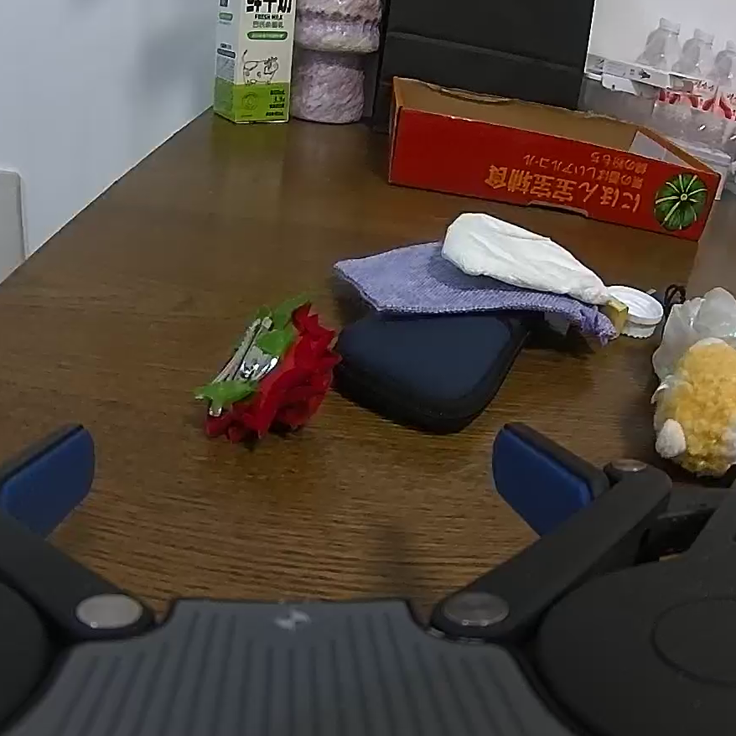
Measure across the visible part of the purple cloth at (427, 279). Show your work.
Actual size ≈ 13.7 cm
Edges: (334, 267), (582, 301)
Size in the image = √((582 − 334)² + (301 − 267)²) = 250 px
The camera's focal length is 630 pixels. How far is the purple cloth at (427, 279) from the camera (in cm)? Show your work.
Depth = focal length × actual size / size in the image = 630 × 13.7 / 250 = 34.5 cm
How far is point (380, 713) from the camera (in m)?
0.045
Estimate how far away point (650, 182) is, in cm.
51.1
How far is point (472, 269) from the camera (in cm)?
28.8
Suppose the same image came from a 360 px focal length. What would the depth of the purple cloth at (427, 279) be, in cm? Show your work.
Depth = focal length × actual size / size in the image = 360 × 13.7 / 250 = 19.7 cm
